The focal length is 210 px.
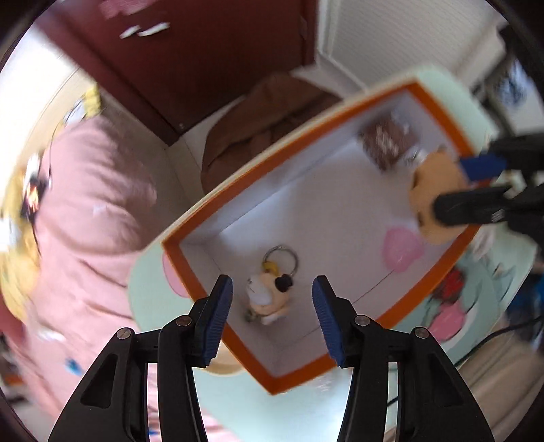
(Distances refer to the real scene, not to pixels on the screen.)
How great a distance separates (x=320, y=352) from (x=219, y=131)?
65.9 cm

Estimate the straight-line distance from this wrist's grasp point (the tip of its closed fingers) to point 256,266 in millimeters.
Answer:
50

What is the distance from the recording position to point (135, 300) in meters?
0.193

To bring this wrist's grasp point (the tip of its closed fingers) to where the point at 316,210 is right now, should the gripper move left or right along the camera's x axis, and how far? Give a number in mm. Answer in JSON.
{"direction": "right", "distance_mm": 40}

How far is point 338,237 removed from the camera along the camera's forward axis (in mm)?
175

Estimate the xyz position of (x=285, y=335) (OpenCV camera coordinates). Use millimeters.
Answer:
(14, 97, 171)

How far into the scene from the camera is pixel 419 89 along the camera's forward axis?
11.3cm

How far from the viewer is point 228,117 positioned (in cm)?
60.8

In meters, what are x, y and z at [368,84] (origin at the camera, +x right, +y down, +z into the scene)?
(0.394, -0.578, 0.630)

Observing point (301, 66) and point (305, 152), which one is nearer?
point (305, 152)

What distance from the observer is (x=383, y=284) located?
158 millimetres

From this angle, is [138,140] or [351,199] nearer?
[351,199]

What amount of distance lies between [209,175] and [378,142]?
485 mm

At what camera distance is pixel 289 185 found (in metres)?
0.182

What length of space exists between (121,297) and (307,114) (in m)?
0.630

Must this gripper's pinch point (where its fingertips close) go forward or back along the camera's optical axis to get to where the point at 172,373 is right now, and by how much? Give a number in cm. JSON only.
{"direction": "back", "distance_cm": 8.3}

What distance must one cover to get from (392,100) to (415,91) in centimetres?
2.6

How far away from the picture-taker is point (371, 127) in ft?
0.524

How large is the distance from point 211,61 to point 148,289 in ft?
2.450

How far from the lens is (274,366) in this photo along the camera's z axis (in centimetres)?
13.6

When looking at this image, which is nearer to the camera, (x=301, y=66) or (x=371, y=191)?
(x=371, y=191)

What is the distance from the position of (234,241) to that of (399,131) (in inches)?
7.42

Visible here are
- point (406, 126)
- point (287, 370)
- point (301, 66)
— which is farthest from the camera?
point (301, 66)

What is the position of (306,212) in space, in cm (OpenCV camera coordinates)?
(3.1, -1.4, 17.9)

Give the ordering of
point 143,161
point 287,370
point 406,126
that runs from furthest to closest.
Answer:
point 143,161, point 406,126, point 287,370

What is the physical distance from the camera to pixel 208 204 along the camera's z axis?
125 mm

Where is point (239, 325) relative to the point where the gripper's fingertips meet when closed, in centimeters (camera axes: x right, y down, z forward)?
(-2.3, 3.8, 1.2)
